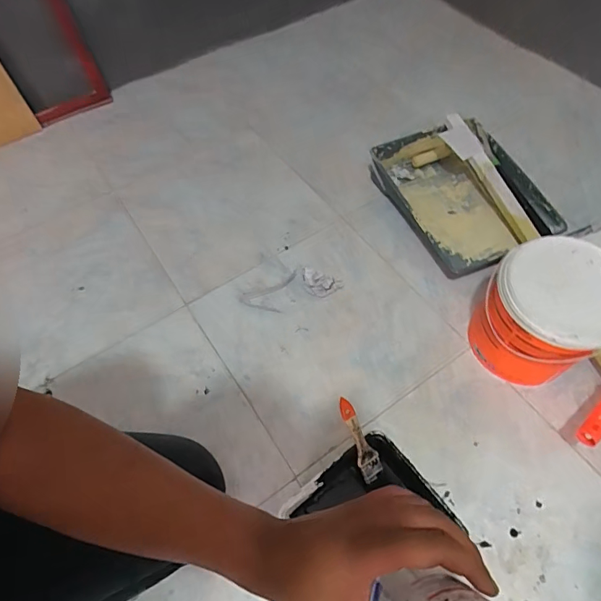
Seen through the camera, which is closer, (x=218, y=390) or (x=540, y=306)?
(x=540, y=306)

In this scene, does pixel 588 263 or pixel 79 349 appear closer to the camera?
pixel 588 263

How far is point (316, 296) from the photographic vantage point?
812mm

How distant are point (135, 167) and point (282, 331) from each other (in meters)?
0.575

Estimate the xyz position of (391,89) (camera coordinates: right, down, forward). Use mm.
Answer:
(256, -594, 1183)

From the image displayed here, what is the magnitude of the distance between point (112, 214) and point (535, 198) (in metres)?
0.928

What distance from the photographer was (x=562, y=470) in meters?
0.646

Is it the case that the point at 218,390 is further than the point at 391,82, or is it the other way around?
the point at 391,82

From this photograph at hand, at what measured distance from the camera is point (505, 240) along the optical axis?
2.662ft

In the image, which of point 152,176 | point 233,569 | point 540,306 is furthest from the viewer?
point 152,176

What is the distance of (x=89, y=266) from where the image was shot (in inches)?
34.57

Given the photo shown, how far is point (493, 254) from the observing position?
0.813 m

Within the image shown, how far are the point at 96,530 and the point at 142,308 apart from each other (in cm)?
55.0

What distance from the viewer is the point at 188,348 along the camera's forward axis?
77.5 cm

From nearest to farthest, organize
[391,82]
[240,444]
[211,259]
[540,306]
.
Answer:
[540,306] < [240,444] < [211,259] < [391,82]

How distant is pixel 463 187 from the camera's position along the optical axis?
0.936 m

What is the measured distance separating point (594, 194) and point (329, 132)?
0.676 metres

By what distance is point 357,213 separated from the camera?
3.061ft

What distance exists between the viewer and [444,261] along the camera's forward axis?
2.698 ft

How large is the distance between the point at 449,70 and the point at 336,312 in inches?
34.13

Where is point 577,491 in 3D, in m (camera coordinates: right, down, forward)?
(0.417, 0.288, 0.631)

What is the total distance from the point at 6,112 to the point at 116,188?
1.133ft

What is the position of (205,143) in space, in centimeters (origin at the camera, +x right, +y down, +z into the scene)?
(-23.9, -39.6, 105.4)
